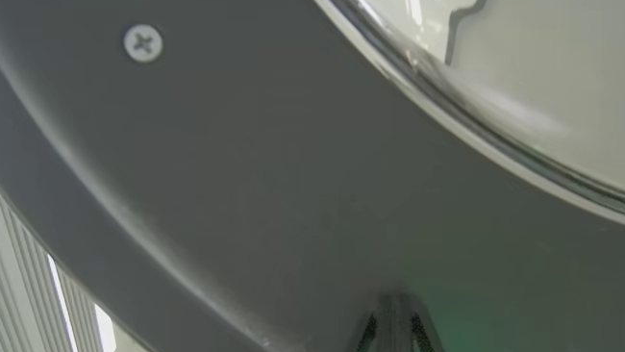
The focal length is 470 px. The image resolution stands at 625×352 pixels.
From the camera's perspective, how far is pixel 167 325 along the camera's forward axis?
0.397 ft

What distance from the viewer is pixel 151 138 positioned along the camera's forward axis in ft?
0.414

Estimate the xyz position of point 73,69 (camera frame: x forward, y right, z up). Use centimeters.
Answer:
(12.8, -5.9, 2.6)

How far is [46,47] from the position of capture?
0.421ft

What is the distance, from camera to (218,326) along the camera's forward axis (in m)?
0.122

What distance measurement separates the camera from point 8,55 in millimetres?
128

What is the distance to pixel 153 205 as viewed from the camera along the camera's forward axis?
12.4cm

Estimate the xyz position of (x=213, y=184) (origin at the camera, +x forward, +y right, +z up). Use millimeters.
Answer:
(125, -25, -2)

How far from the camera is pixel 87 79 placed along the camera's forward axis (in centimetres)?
12.7

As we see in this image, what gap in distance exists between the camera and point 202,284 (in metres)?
0.122

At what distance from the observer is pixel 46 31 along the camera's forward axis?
12.9 centimetres

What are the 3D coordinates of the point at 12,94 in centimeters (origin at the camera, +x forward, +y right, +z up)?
(12.7, -7.3, 1.9)
